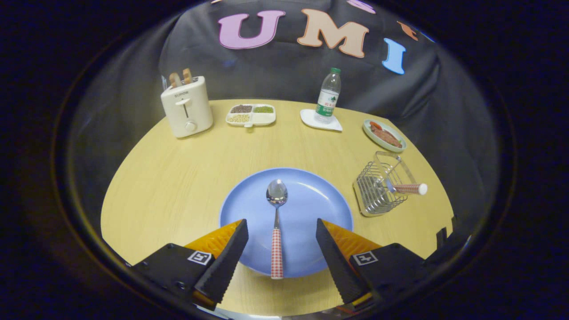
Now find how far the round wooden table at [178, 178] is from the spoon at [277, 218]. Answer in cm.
22.5 cm
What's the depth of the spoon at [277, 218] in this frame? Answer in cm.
20.8 cm
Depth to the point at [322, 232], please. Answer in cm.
12.8 cm
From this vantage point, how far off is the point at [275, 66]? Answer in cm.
50.2 cm
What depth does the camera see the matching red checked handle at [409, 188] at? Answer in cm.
15.0 cm
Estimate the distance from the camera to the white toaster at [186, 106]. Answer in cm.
26.4 cm
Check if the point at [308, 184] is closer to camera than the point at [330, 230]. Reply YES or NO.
NO
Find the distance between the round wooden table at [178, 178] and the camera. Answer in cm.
24.1 cm
